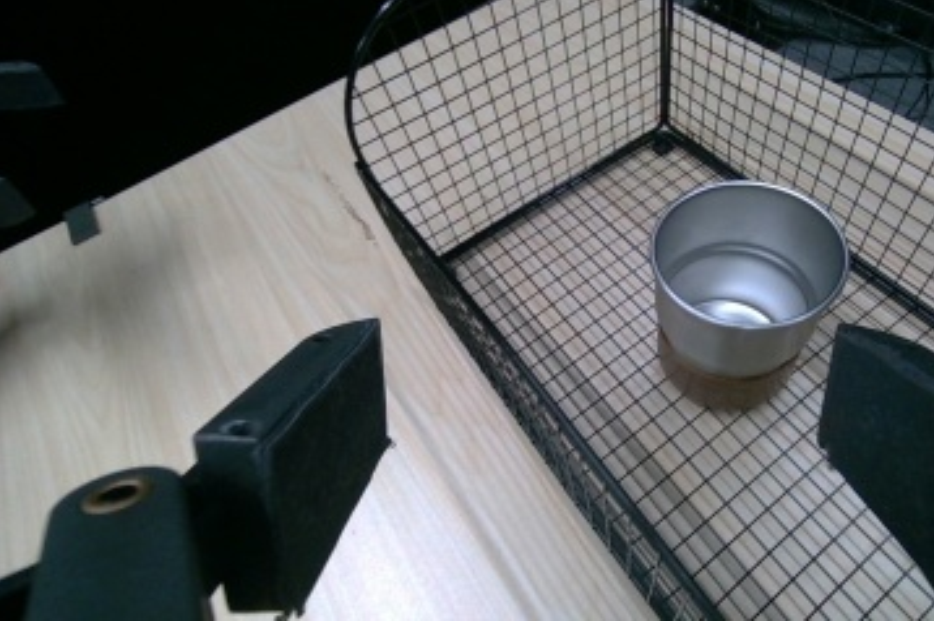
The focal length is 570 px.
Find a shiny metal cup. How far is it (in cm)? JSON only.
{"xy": [750, 246], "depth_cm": 27.4}
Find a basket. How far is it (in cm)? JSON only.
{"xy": [549, 110], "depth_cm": 42.2}
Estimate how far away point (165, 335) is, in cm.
37.2
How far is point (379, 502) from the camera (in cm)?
28.8
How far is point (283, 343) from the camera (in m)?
0.355
